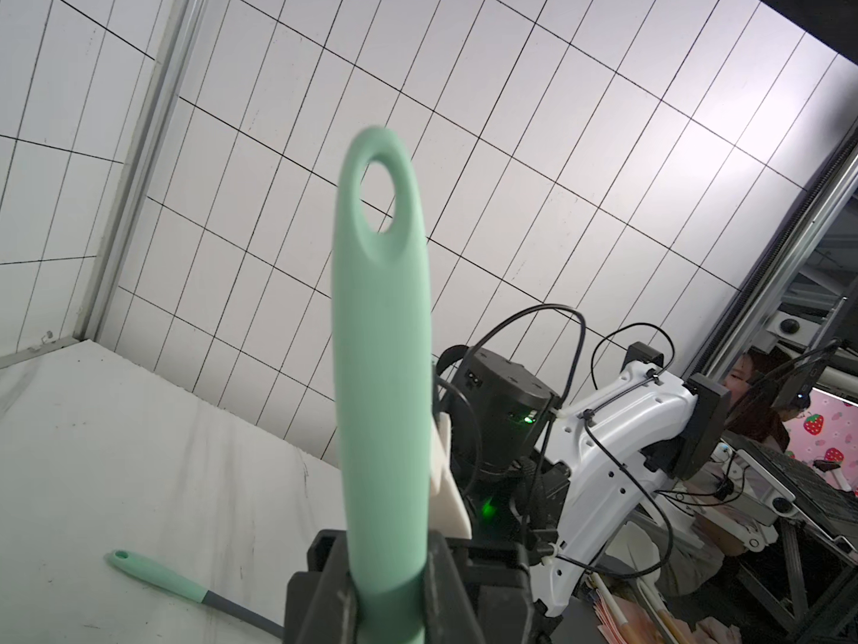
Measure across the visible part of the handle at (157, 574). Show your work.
True span ≈ 10.4 cm
Opposite edges: (108, 553), (204, 594)
Apparent span = sqrt((204 - 108)^2 + (594 - 553)^2) = 104 px
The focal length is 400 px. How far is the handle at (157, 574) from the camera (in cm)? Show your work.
Depth = focal length * true span / apparent span = 400 * 10.4 / 104 = 40.0 cm
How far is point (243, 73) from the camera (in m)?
0.628
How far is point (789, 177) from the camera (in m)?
0.624
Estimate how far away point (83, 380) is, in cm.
59.4
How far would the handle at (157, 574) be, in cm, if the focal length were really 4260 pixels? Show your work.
Depth = focal length * true span / apparent span = 4260 * 10.4 / 104 = 426.0 cm
